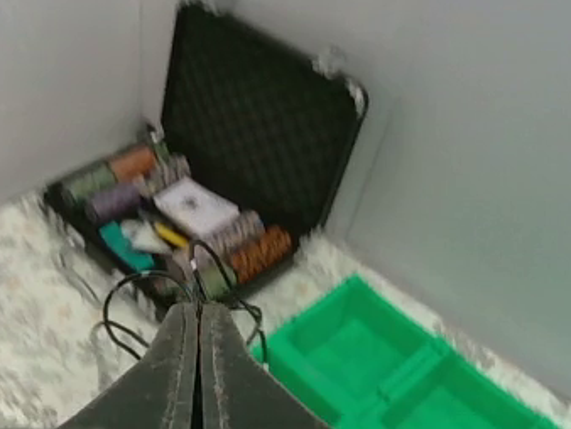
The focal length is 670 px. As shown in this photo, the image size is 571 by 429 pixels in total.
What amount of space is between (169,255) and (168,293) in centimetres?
5.7

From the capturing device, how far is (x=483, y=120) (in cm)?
70.9

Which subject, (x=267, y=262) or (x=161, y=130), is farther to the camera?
(x=161, y=130)

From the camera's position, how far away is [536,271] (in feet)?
2.450

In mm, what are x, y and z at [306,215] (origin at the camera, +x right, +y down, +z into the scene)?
(24, 1, 838)

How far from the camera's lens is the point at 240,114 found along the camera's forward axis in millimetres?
863

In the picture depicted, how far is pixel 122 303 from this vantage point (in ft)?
2.507

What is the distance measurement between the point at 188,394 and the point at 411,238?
2.497ft

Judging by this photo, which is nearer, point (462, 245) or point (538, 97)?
point (538, 97)

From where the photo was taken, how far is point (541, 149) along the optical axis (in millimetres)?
685

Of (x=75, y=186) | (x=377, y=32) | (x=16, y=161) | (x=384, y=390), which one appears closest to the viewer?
(x=384, y=390)

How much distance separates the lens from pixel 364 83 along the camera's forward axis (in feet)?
2.564

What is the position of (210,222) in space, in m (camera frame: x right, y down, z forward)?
(-0.098, 0.010, 0.847)

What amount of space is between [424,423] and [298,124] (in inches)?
14.35

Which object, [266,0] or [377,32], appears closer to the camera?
[377,32]

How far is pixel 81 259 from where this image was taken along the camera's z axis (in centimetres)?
80.0

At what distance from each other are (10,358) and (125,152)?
34.8cm

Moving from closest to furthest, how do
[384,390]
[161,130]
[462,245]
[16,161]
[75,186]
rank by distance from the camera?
[384,390], [462,245], [75,186], [16,161], [161,130]

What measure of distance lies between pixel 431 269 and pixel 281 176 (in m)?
0.217

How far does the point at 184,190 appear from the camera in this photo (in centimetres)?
89.2

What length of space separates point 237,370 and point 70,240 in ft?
2.462

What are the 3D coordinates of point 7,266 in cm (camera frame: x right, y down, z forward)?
(-34.0, 6.3, 77.9)

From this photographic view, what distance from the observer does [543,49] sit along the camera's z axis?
0.644m
